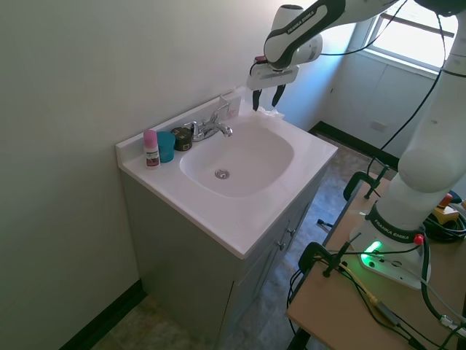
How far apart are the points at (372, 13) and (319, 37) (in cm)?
18.9
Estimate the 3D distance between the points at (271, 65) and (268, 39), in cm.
6.6
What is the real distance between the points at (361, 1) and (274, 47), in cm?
22.7
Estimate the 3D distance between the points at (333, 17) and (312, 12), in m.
0.05
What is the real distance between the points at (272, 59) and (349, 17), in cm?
21.1
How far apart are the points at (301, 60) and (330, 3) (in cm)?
18.7
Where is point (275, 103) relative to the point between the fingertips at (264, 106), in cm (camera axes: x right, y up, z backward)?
4.2, 1.4, -0.2
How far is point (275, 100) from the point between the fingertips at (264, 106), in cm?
4.6
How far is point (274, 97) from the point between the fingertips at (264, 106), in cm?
5.1
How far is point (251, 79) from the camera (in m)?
0.93
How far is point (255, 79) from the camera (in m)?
0.93
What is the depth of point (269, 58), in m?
0.79
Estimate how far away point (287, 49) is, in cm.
74.1
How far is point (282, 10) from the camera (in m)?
0.81
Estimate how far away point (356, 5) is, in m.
0.61
